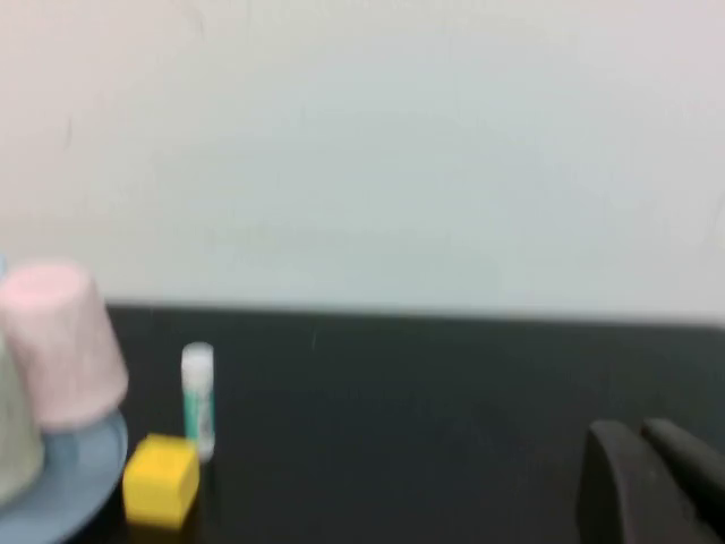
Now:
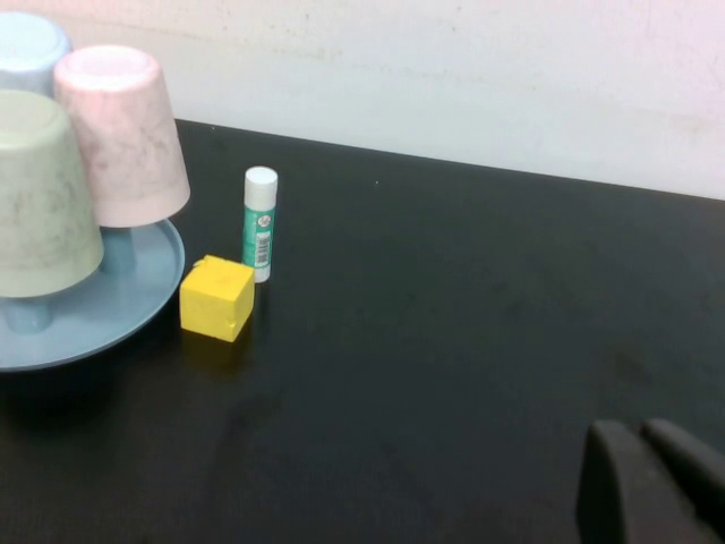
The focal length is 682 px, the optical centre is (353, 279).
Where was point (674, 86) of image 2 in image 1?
[568, 221]
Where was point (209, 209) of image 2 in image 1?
[151, 388]
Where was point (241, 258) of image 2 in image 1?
[184, 433]
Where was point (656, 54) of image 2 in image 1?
[547, 197]
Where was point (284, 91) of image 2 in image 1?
[218, 262]
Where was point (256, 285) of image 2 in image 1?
[200, 460]
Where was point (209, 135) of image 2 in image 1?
[149, 312]
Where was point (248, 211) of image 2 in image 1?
[187, 387]
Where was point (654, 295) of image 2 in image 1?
[580, 418]
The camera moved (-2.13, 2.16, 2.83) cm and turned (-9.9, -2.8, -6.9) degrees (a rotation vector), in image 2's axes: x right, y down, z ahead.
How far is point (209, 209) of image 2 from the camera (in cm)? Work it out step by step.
In image 1: (151, 388)
Lens distortion: small
With the camera's turn undone = (151, 388) rotated by (9.9, 2.8, 6.9) degrees = (184, 246)
Parallax in y = 246 - 209 = 37 px
Pixels from centre = 246 - 279 = -33 px
Depth = (focal length * move down - pixels from centre * move ahead) / parallax = (682 * 2.16 - (-33) * 2.83) / 37 = (1473.12 - (-93.39)) / 37 = 1566.51 / 37 = 42.3 cm
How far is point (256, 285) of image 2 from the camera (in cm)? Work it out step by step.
In image 1: (200, 460)
Lens distortion: small
With the camera's turn undone = (200, 460) rotated by (9.9, 2.8, 6.9) degrees = (226, 321)
Parallax in y = 321 - 285 = 36 px
Pixels from centre = 321 - 279 = 42 px
Depth = (focal length * move down - pixels from centre * move ahead) / parallax = (682 * 2.16 - 42 * 2.83) / 36 = (1473.12 - 118.86) / 36 = 1354.26 / 36 = 37.6 cm
